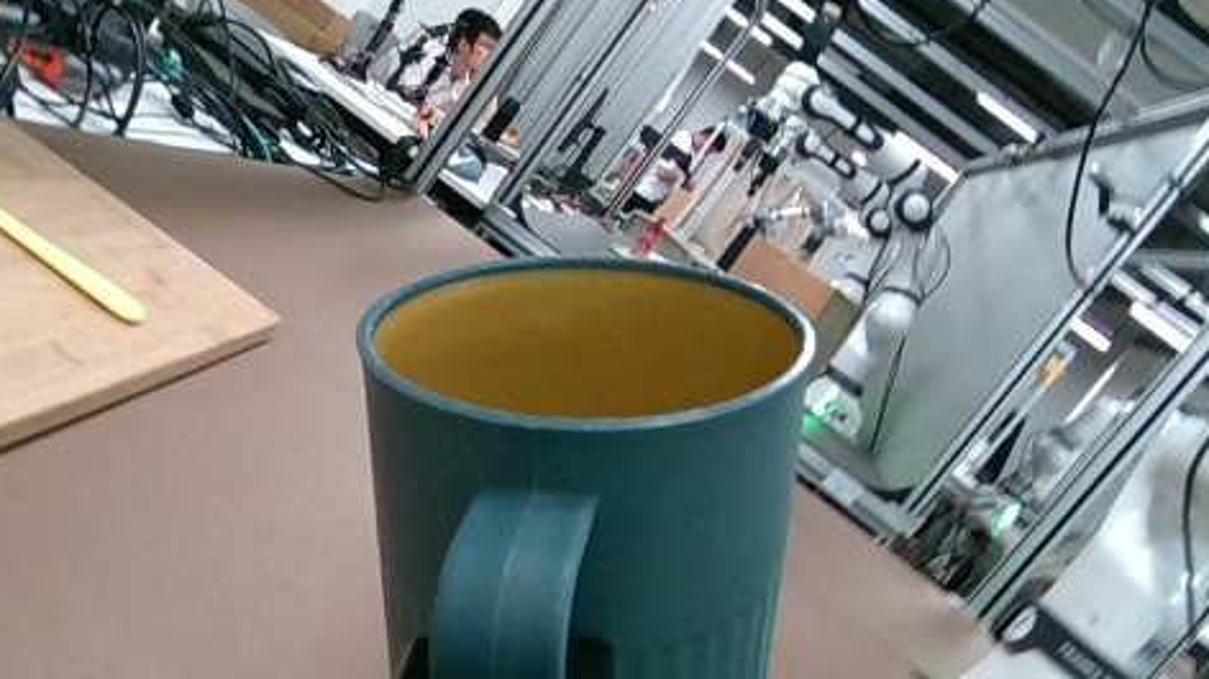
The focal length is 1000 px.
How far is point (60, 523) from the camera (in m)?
0.391
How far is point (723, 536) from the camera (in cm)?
14.7
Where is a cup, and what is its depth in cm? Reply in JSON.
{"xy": [569, 470], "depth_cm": 13.6}
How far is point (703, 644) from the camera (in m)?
0.151
